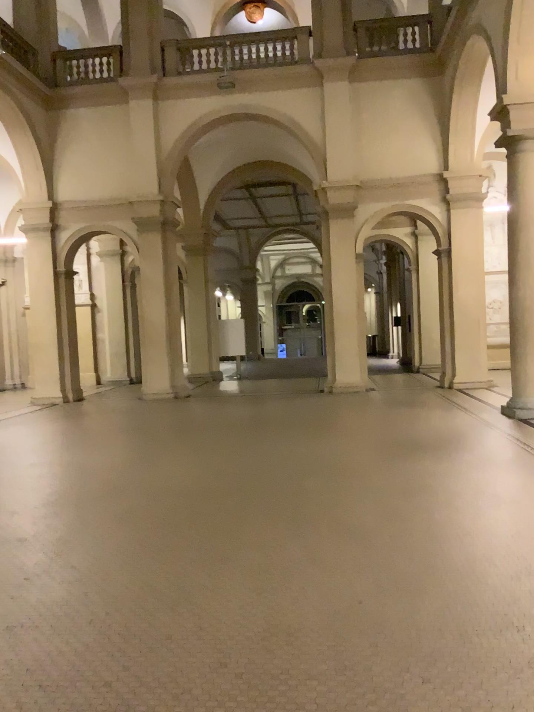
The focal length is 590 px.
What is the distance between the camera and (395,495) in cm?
492

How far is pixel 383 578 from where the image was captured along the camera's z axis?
339cm

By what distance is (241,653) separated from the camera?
2.67 m

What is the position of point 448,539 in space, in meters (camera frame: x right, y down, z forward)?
(1.21, 1.27, 3.94)

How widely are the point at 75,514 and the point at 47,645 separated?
202 centimetres

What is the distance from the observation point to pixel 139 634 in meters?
2.88

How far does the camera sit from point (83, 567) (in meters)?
3.73

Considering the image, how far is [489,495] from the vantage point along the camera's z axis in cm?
480

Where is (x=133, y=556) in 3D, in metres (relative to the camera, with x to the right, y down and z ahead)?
(-0.87, 1.37, 3.89)

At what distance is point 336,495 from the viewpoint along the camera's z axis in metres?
5.00

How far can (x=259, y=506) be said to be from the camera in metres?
4.82

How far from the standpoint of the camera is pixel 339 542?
13.0 feet

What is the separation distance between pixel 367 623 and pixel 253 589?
0.70m

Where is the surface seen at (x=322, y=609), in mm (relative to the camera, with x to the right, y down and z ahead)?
(293, 1346, 3055)
